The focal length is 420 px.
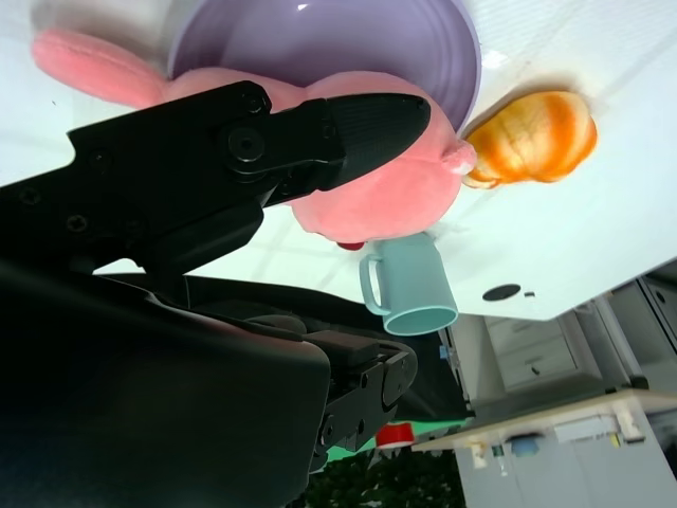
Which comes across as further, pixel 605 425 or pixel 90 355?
pixel 605 425

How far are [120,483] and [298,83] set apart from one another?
0.876ft

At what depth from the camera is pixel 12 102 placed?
0.893 ft

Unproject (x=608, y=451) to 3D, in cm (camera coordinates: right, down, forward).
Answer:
(122.4, 89.0, 188.7)

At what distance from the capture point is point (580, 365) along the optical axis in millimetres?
1814

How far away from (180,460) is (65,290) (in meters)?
0.030

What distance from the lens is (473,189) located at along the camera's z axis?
1.348ft

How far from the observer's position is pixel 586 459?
1.943 meters

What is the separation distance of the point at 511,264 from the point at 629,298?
191.6 centimetres

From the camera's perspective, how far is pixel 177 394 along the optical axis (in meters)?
0.062

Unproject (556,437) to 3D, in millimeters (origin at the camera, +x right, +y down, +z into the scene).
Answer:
(1068, 895, 2046)

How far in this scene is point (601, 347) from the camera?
1.854 meters

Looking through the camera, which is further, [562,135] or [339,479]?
[339,479]

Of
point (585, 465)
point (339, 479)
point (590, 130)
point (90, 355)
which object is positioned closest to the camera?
point (90, 355)

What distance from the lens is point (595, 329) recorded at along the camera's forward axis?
190.1 cm

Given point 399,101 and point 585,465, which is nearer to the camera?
point 399,101

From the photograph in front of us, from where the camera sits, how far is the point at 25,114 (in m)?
0.281

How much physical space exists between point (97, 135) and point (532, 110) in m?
0.306

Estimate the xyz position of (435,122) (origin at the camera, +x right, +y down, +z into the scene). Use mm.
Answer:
(51, -73, 226)

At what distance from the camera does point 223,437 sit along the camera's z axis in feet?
0.224

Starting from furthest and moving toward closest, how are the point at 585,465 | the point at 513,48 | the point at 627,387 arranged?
the point at 585,465 → the point at 627,387 → the point at 513,48

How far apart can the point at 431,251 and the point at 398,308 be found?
0.264 ft

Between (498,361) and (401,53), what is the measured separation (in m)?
2.068
